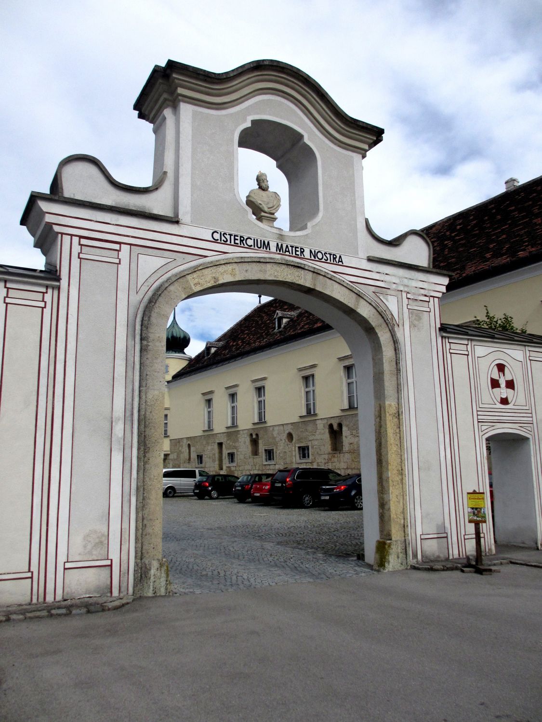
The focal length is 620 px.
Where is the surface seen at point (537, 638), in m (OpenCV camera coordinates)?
(2.43, 2.54, 5.69)

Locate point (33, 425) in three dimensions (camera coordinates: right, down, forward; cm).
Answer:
(-265, 72, 695)

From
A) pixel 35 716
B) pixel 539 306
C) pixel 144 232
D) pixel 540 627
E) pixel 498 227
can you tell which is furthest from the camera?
pixel 498 227

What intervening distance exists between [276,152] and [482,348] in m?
4.85

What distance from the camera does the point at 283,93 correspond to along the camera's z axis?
31.4 ft

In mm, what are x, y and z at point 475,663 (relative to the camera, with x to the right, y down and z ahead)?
(1645, 2439, 5027)

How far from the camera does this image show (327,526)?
619 inches

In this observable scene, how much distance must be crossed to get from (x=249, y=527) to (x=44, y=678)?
1142 centimetres

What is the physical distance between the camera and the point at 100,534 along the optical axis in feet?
23.4

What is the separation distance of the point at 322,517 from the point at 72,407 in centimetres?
1242

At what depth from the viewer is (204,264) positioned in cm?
845

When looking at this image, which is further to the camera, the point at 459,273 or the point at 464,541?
the point at 459,273

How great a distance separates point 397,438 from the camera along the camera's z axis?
31.2 ft

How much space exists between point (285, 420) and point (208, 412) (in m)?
8.80

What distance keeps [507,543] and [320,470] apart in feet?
39.9

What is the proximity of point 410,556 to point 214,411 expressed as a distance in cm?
2781

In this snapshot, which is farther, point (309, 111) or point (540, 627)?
point (309, 111)

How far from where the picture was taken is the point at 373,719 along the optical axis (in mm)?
3998

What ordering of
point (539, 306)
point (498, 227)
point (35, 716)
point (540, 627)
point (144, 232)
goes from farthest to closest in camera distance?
point (498, 227) → point (539, 306) → point (144, 232) → point (540, 627) → point (35, 716)

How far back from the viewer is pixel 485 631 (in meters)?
5.96

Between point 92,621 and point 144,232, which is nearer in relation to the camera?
point 92,621

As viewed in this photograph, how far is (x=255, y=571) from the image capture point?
9273mm

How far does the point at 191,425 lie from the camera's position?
128 feet
